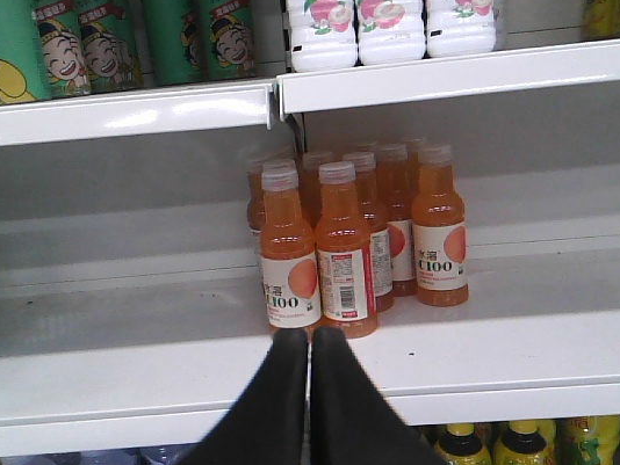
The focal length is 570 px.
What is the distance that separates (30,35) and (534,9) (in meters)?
0.61

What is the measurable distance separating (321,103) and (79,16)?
0.34 m

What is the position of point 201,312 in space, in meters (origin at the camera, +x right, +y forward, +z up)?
(-0.145, 0.768, -0.107)

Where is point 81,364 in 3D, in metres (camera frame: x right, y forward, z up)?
(-0.261, 0.662, -0.152)

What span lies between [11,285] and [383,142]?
61.0cm

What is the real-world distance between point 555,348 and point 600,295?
0.15 m

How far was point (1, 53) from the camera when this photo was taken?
1.618 feet

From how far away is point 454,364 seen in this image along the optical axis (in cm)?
58.0

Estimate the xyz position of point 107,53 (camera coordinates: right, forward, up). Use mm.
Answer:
(-233, 661, 206)

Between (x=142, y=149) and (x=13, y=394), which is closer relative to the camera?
(x=13, y=394)

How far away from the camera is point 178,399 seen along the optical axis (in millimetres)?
571

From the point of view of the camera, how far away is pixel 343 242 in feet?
2.04

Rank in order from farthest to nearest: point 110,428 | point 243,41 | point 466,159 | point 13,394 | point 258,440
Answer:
point 466,159 > point 243,41 > point 13,394 > point 110,428 > point 258,440

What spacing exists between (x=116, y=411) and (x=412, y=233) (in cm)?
39.3

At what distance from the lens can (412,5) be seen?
52.3cm

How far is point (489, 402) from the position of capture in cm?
53.6

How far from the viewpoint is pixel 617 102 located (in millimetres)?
797

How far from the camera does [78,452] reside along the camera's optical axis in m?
0.71

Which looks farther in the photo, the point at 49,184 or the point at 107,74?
the point at 49,184

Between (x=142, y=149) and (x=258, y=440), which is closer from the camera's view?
(x=258, y=440)

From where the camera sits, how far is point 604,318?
64.4cm

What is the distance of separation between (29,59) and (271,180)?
0.25m

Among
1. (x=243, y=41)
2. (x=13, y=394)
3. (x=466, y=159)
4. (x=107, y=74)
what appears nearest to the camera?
(x=13, y=394)
